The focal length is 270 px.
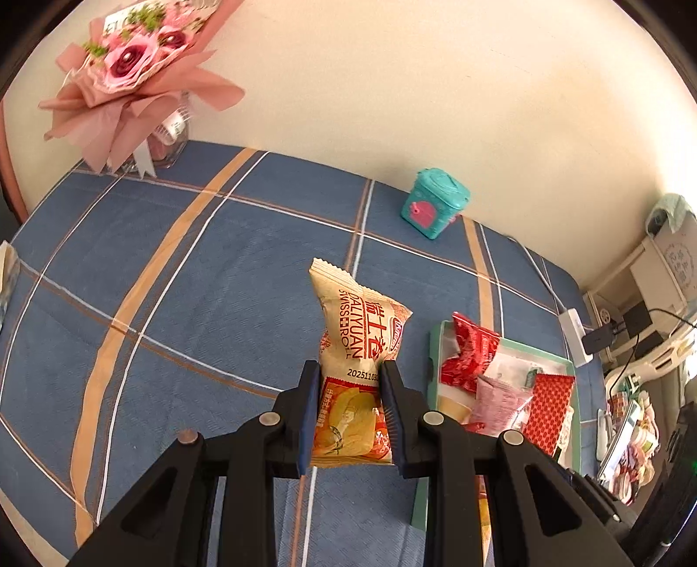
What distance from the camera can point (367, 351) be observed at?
0.112 m

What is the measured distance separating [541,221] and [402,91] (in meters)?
0.391

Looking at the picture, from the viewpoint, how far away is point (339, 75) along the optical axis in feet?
1.078

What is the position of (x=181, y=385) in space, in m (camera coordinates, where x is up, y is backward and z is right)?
(-0.092, -0.202, -0.156)

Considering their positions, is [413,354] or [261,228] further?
[261,228]

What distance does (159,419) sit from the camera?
0.176 meters

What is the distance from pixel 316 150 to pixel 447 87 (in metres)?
0.252

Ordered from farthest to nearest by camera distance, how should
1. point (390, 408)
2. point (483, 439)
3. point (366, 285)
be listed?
point (366, 285) > point (390, 408) > point (483, 439)

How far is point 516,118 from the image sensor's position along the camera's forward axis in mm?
326

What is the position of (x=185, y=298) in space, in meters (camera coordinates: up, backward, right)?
(-0.013, -0.250, -0.174)

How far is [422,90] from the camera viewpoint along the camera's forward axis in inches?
13.01

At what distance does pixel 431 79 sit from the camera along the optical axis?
0.314 meters

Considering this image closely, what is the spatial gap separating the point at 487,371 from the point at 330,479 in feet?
0.737

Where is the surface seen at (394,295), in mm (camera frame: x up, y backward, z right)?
(-15, -326, 56)

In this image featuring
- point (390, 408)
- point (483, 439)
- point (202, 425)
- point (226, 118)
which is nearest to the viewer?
point (483, 439)

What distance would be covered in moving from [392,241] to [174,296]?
0.294m

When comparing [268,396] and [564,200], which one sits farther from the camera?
[564,200]

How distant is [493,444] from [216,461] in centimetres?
8.3

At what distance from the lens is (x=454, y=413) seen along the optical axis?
223 mm

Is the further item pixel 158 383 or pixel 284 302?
pixel 284 302

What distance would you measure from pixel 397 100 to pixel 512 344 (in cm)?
40.1

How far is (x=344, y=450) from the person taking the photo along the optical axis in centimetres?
10.1

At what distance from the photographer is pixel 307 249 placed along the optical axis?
0.329 m
